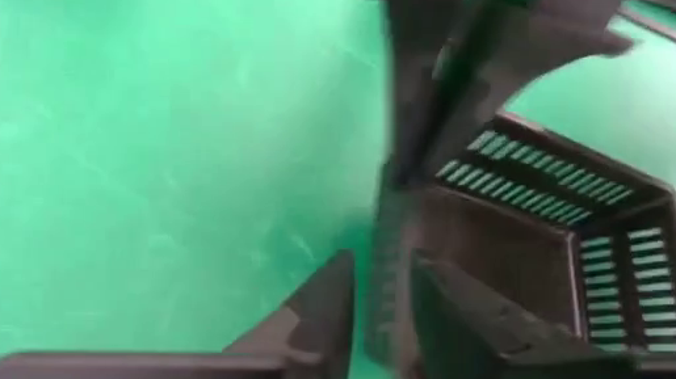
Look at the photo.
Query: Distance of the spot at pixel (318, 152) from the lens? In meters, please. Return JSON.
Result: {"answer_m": 0.219}
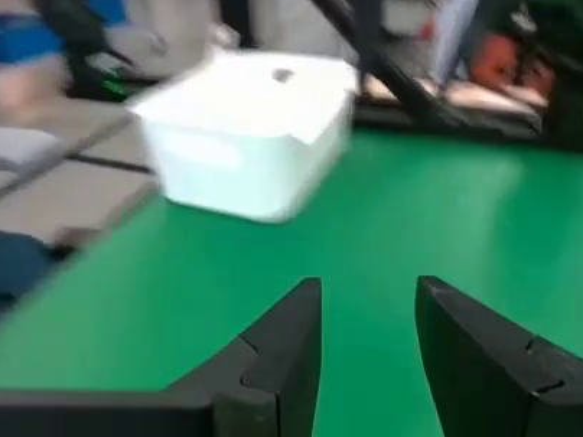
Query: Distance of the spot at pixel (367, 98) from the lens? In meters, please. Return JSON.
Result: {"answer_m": 0.529}
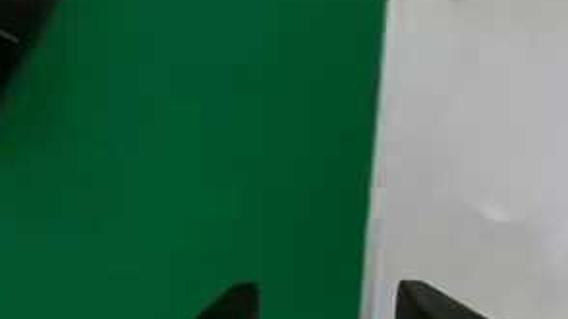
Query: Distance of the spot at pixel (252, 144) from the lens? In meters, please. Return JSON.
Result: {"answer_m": 0.180}
